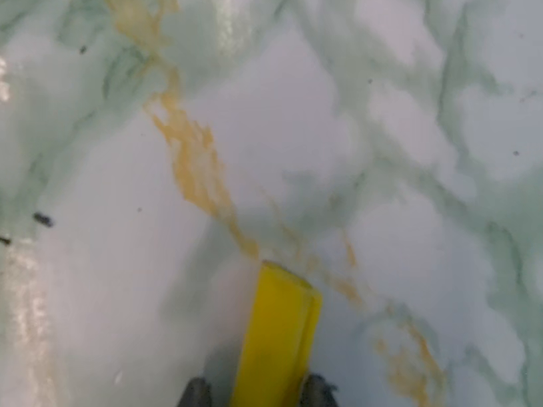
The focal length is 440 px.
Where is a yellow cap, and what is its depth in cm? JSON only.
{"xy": [278, 336], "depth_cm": 9.1}
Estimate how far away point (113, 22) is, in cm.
9.6
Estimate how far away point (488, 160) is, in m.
0.10
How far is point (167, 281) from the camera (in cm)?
9.8
